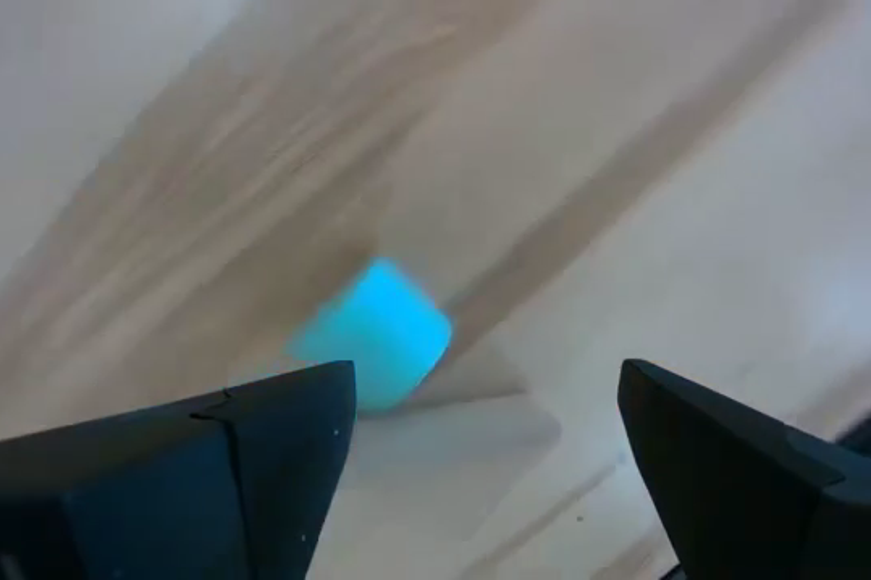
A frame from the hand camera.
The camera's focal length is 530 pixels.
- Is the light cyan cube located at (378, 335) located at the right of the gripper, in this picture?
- no
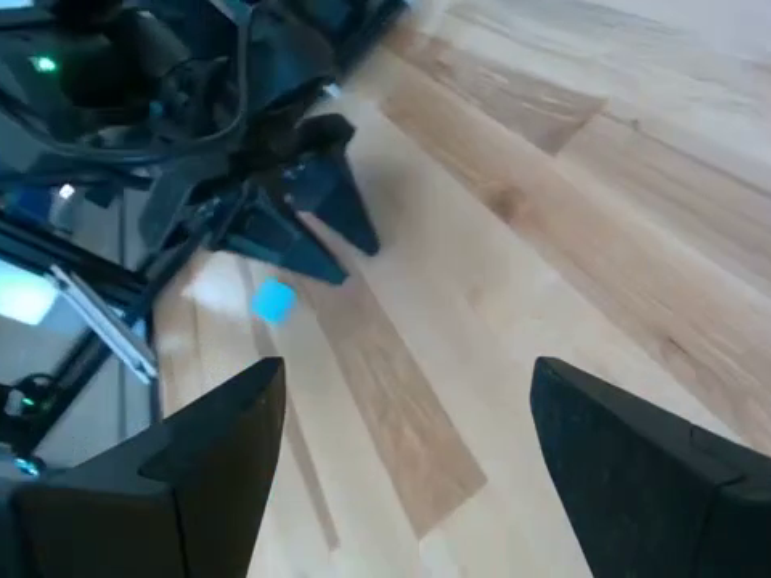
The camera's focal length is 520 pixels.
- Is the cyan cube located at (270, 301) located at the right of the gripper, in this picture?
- no
